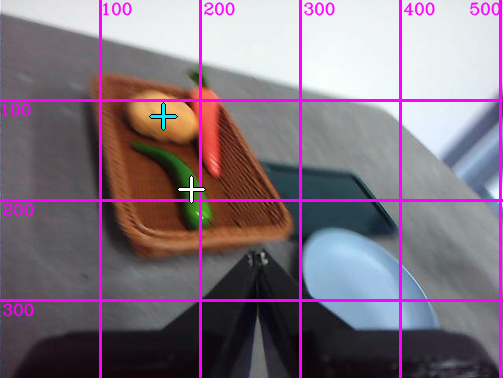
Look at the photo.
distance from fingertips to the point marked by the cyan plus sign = 14.8 in.
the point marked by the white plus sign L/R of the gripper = Left.
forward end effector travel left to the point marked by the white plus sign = 10.6 in.
